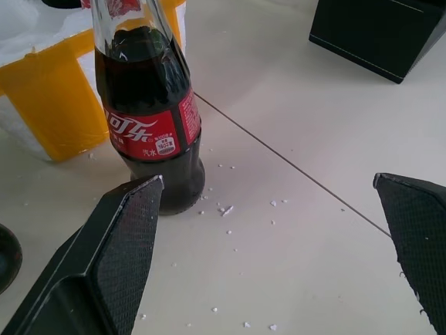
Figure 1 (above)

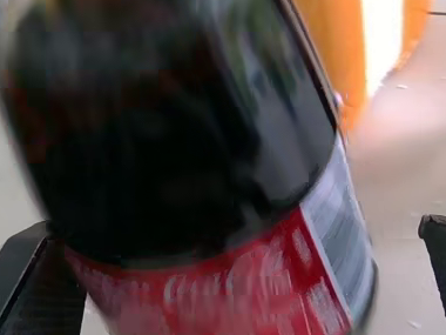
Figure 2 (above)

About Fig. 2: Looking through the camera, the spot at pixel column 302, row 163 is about 2.5 inches away.
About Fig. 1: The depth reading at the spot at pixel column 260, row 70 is 13.5 inches.
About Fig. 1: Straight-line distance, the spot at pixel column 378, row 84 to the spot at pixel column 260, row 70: 5.2 inches.
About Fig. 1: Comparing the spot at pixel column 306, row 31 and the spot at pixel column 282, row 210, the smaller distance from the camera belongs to the spot at pixel column 282, row 210.
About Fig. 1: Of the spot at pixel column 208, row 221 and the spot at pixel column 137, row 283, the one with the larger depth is the spot at pixel column 208, row 221.
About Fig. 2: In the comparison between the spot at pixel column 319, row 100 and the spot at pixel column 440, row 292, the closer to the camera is the spot at pixel column 319, row 100.
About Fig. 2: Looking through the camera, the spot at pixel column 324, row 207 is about 2.7 inches away.
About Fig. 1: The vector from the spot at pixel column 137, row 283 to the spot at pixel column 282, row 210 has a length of 7.2 inches.
